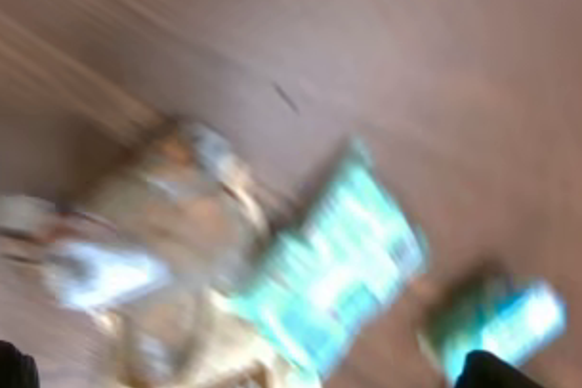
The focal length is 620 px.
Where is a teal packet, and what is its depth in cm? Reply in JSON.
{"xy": [338, 266], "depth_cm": 37.0}
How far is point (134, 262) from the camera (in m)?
0.34
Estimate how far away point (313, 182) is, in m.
0.38
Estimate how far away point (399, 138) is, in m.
0.39
